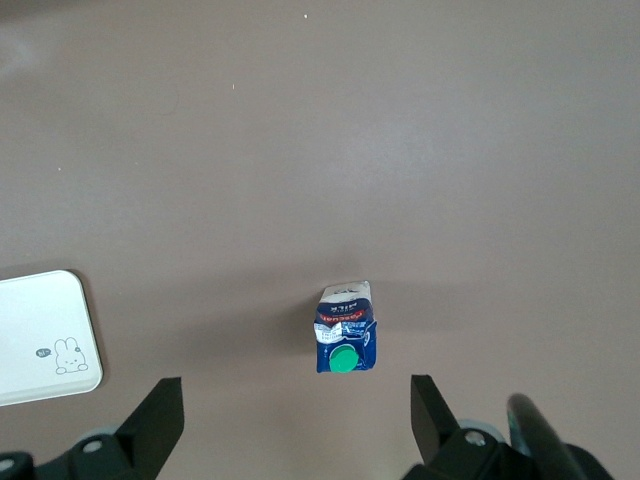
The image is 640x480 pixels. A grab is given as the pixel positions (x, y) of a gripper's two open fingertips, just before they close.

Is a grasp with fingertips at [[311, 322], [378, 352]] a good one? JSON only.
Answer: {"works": true}

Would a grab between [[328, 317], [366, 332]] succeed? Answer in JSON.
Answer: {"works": false, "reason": "too_narrow"}

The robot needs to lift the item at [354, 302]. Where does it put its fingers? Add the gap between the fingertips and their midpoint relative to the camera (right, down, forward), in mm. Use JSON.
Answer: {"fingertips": [[309, 340], [383, 338]], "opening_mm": 90, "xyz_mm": [29, 120, 473]}

